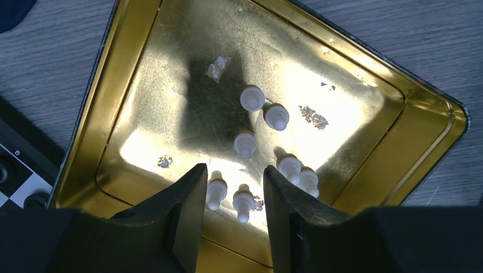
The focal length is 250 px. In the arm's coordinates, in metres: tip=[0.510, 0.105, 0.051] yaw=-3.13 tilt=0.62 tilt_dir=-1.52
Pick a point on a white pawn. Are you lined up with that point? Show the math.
White pawn: pixel (217, 190)
Going straight down, the gripper lands at: (235, 154)
Error right in the image ≈ -0.013 m
Error up in the image ≈ -0.026 m
Image right, in the arm's axes = (cos(yaw), sin(yaw)) = (cos(-3.13), sin(-3.13)) = (-1.000, -0.012)
Image up, in the arm's axes = (-sin(yaw), cos(yaw)) = (0.012, -1.000)
Move = error right × image right + error up × image up = -0.013 × (-1.000, -0.012) + (-0.026) × (0.012, -1.000) = (0.013, 0.026) m
Target = tip + move = (0.510, 0.105) + (0.013, 0.026) = (0.523, 0.131) m
Length of the move = √(0.013² + 0.026²) = 0.029 m
Lined up (within 0.02 m)? 0.029 ≥ 0.02, so no
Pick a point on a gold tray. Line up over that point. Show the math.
Gold tray: pixel (376, 124)
Going straight down, the gripper lands at: (235, 154)
Error right in the image ≈ 0.097 m
Error up in the image ≈ 0.023 m
Image right, in the arm's axes = (cos(yaw), sin(yaw)) = (cos(-3.13), sin(-3.13)) = (-1.000, -0.012)
Image up, in the arm's axes = (-sin(yaw), cos(yaw)) = (0.012, -1.000)
Move = error right × image right + error up × image up = 0.097 × (-1.000, -0.012) + 0.023 × (0.012, -1.000) = (-0.097, -0.024) m
Target = tip + move = (0.510, 0.105) + (-0.097, -0.024) = (0.413, 0.081) m
Length of the move = √((-0.097)² + (-0.024)²) = 0.100 m
Already lined up (within 0.02 m)? 0.100 ≥ 0.02, so no
